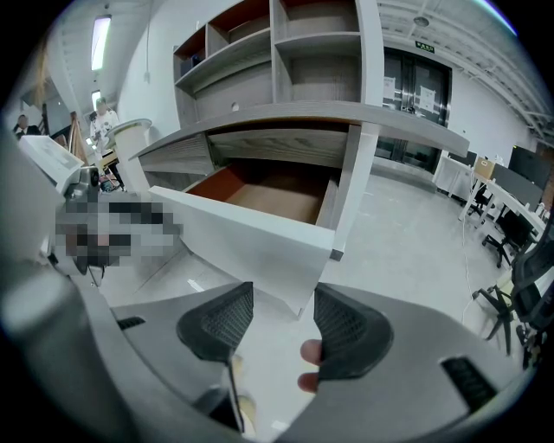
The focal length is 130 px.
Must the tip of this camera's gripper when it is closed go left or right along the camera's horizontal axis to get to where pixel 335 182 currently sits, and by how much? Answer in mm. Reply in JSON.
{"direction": "right", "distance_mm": 68}

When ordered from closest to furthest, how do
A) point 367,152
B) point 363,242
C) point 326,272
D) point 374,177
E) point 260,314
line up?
point 367,152
point 260,314
point 326,272
point 363,242
point 374,177

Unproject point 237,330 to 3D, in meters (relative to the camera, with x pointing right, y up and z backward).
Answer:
(-0.031, -0.083, -0.078)

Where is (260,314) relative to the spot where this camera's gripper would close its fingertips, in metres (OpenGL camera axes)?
(-0.082, -0.399, -0.437)

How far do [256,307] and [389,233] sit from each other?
1147mm

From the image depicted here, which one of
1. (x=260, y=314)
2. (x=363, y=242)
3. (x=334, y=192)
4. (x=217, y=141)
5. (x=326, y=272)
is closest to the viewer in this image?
(x=334, y=192)

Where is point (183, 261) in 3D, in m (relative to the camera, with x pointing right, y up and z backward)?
(-0.651, -0.284, -0.753)

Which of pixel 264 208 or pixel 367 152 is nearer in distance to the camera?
pixel 264 208

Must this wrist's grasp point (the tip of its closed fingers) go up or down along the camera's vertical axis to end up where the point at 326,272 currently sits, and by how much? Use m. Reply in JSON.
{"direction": "down", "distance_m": 0.254}

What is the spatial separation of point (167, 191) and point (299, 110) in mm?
156

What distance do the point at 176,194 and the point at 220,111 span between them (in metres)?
0.694

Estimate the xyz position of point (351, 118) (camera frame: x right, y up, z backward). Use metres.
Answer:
(0.044, 0.062, -0.062)

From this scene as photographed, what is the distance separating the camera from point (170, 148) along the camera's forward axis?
0.225m

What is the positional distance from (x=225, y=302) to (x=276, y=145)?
16.5 cm

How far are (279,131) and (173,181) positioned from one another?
735 millimetres

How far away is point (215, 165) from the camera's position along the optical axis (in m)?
0.202

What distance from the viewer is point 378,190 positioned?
61.57 inches

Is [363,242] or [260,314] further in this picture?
[363,242]

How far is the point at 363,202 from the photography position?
1.304m

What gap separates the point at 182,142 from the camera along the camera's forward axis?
0.199 meters

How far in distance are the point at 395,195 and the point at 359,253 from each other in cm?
139.9

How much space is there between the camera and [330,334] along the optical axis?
0.076 metres

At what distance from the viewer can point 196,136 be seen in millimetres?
175

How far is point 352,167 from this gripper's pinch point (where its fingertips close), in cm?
13.0

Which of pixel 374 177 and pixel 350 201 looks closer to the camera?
pixel 350 201

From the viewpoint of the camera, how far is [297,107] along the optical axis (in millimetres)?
72

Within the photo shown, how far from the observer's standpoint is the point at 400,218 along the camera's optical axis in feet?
3.513
